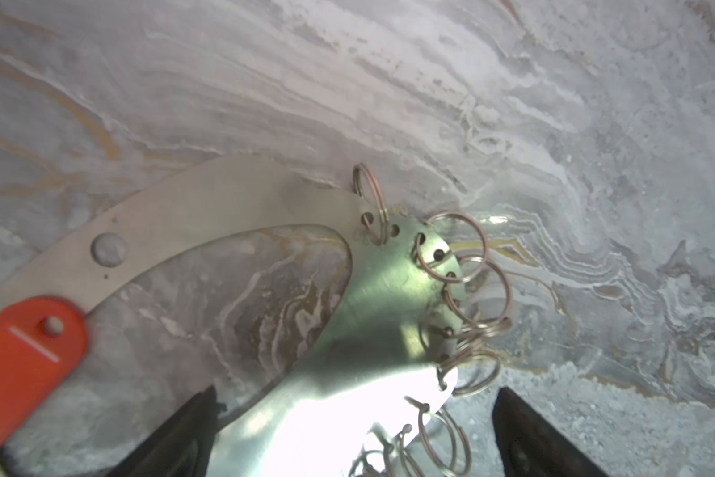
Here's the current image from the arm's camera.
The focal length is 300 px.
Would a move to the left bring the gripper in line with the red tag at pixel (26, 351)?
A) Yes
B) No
A
